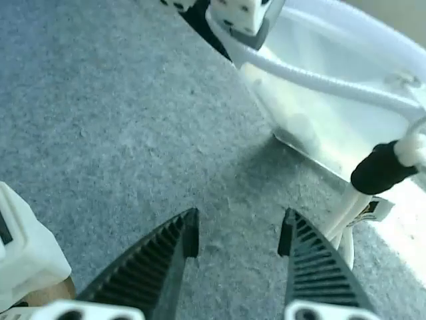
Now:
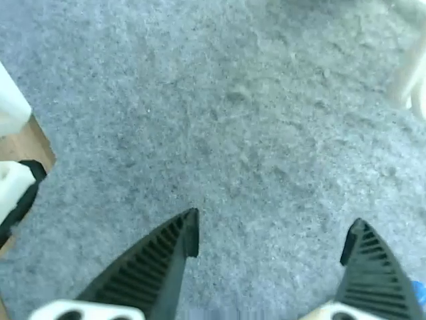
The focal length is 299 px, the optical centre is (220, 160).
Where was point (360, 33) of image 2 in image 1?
[300, 198]
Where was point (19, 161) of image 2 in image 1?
hidden
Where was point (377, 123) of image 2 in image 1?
hidden
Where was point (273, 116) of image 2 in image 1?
[240, 262]
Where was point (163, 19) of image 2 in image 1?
[164, 188]
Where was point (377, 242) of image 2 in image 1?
on the gripper
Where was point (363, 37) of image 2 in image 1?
[302, 201]
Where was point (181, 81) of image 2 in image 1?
hidden
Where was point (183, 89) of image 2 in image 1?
hidden
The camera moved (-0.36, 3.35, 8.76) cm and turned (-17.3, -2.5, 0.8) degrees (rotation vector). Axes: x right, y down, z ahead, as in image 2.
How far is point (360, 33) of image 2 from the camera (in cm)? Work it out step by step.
Match in image 1: (300, 198)
Lens distortion: small
Without the rotation = (300, 198) rotated by (17.3, 2.5, -0.8) degrees = (315, 106)
Shift in y = 106 - 33 = 73 px
Pixels from centre = 106 - 160 = -54 px
Depth = (focal length * move down - pixels from centre * move ahead) / shift = (299 * 3.35 - (-54) * 8.76) / 73 = (1001.65 - (-473.04)) / 73 = 1474.69 / 73 = 20.2 cm
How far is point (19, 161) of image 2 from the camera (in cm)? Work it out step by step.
Match in image 1: hidden, so can't triangulate
Depth ~ 16.6 cm
